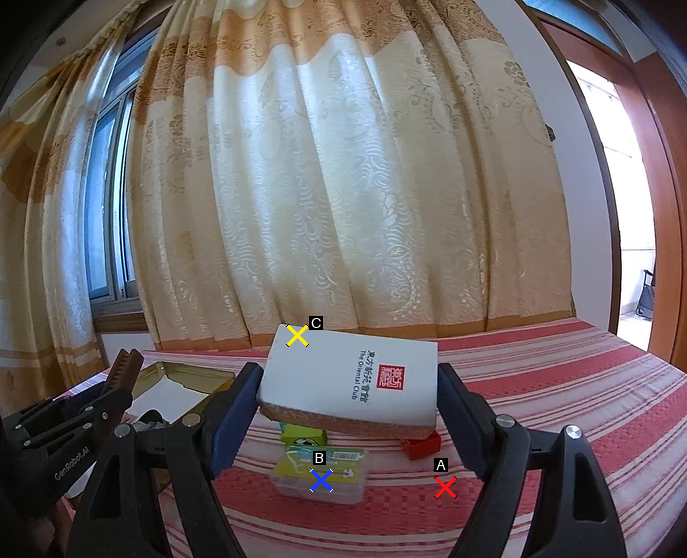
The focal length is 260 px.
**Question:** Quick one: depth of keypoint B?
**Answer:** 17cm

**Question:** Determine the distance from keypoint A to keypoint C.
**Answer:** 18cm

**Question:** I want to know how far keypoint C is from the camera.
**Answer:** 12cm

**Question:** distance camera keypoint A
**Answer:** 17cm

